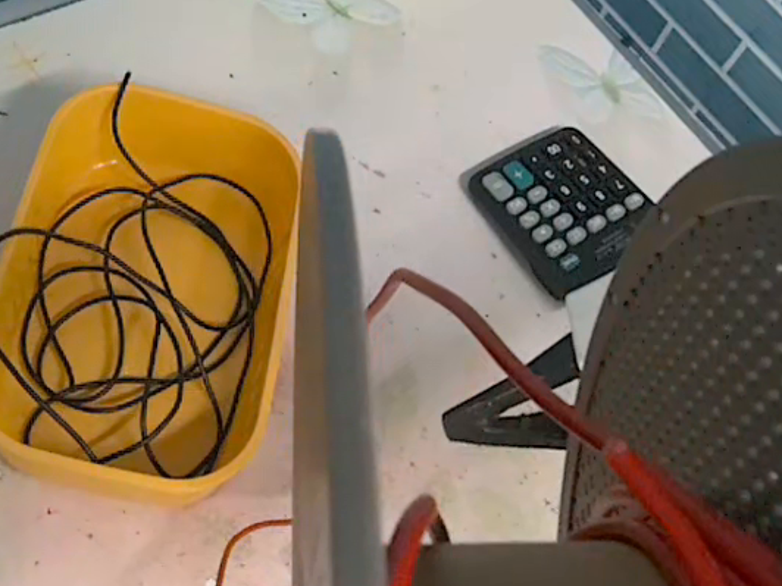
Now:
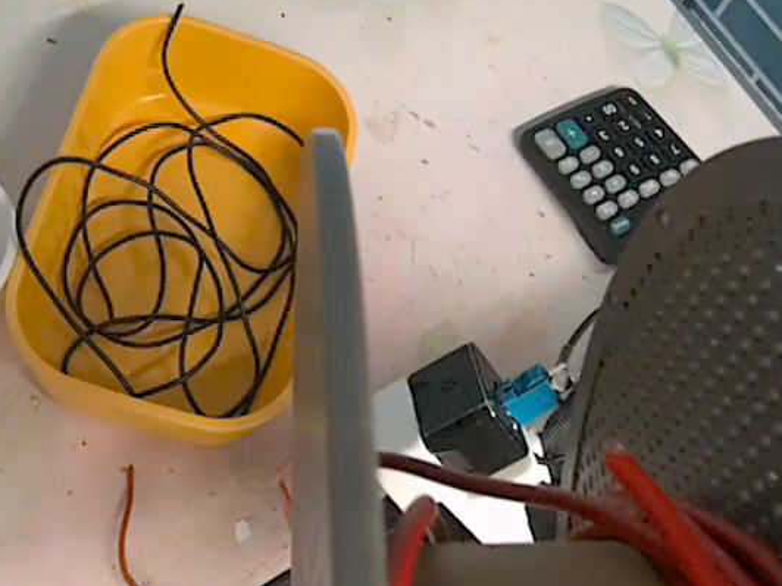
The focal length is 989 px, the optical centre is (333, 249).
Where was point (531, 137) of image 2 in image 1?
[479, 180]
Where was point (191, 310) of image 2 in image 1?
[151, 372]
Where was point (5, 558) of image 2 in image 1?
out of view
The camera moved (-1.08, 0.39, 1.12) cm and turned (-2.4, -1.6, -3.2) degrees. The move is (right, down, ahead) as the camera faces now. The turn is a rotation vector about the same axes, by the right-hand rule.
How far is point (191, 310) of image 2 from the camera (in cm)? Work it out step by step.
In image 1: (151, 372)
Lens distortion: small, but non-square pixels can throw off triangulation
Depth by eye ≈ 58.4 cm
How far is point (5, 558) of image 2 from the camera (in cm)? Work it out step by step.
In image 1: out of view, so can't triangulate
Depth by eye ≈ 52.2 cm
